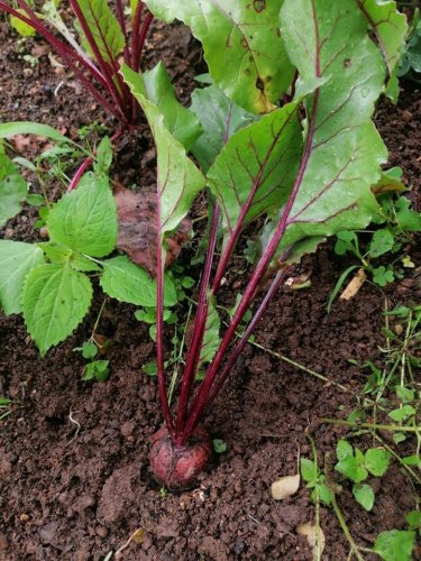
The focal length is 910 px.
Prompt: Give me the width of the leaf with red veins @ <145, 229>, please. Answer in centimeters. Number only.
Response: 7.2

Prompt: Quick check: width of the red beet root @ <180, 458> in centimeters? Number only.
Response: 5.4

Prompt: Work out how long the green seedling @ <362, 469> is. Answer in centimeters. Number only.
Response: 5.7

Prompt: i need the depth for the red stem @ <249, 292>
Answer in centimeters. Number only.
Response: 74.5

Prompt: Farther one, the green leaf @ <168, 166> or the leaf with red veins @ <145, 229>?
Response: leaf with red veins

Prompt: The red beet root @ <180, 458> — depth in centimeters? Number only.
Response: 75.5

